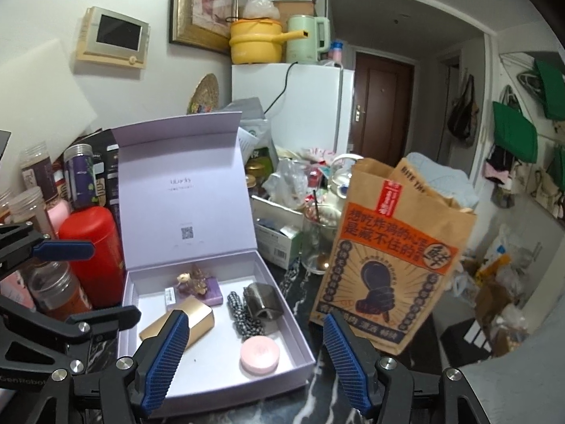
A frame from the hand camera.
Please tell me whether the gold ornament seen at <202, 289> or the brown paper bag seen at <388, 271> is farther from the camera. Answer: gold ornament
Is the red canister seen at <103, 269> or the open lavender box seen at <222, 378> the nearer one? Answer: open lavender box
The dark metal cuff seen at <263, 301> — how wide is it in reality? (in cm) Leave out the unit. Answer: 4.5
